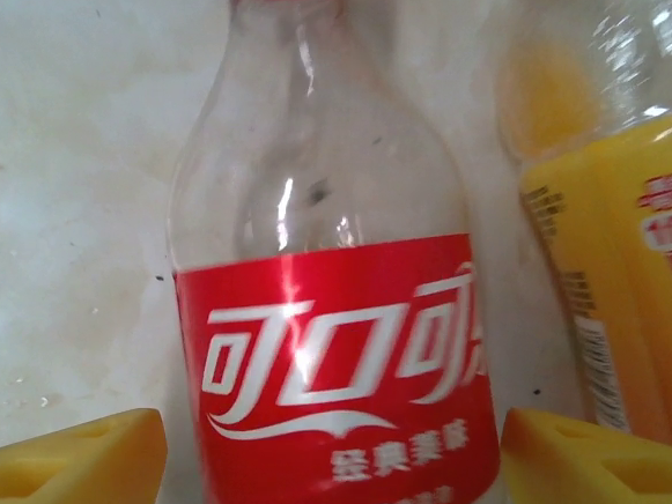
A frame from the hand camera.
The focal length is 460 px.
In the wrist-mounted camera's frame, is an up or a down shift needed to point at the red-labelled cola bottle @ (332, 360)? up
Estimate the left/right move needed to align the gripper with the orange juice bottle @ (627, 290). [centimeters] right by 6.9
wrist view, how much up or down to line the jaws with the orange juice bottle @ (627, 290) in centimeters? up by 2.0
